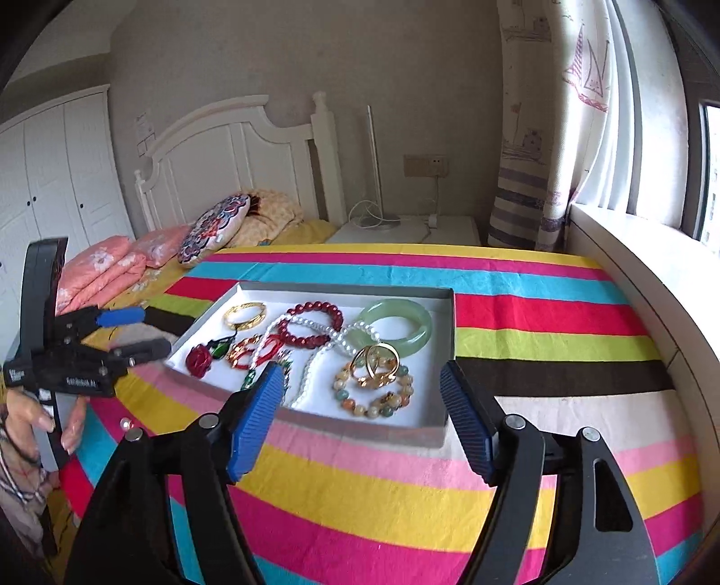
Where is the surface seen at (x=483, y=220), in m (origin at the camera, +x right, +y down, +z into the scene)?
(0.488, -0.309, 1.014)

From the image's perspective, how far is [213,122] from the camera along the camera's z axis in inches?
40.31

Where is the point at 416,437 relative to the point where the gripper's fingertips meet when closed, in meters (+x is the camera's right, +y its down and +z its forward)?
(0.035, 0.058, 0.040)

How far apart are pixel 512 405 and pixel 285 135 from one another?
1206mm

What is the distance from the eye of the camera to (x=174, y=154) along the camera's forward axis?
1.18 metres

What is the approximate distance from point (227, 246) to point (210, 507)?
103.5 cm

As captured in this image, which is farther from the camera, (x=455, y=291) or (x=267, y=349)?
(x=455, y=291)

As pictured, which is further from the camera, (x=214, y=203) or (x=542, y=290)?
(x=214, y=203)

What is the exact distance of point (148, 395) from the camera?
0.784ft

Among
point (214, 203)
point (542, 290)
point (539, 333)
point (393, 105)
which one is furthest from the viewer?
point (214, 203)

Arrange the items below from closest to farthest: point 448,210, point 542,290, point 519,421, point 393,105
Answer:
point 519,421 → point 542,290 → point 393,105 → point 448,210

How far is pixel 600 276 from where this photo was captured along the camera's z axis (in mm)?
321

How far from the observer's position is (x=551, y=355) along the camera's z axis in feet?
0.74

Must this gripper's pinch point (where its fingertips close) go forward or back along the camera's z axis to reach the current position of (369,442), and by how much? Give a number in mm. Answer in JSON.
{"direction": "forward", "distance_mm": 59}

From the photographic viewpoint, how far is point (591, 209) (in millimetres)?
411

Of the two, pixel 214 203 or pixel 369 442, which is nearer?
pixel 369 442

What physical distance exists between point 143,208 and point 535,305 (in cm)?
223.8

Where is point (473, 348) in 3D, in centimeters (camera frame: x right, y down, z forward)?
(10.9, 5.1, 25.5)

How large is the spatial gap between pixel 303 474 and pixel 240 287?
11.03 inches

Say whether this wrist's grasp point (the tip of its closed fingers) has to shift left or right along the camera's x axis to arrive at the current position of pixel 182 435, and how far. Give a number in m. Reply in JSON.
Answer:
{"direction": "left", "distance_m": 0.053}

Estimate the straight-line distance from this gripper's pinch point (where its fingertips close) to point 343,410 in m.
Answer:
0.10

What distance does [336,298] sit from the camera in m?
0.34

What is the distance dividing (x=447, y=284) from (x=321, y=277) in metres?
0.18

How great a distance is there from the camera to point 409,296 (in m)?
0.31

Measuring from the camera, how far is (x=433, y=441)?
0.553 feet

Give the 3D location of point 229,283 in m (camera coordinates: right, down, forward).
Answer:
(-0.232, -0.024, 0.445)

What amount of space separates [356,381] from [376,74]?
109.0 cm
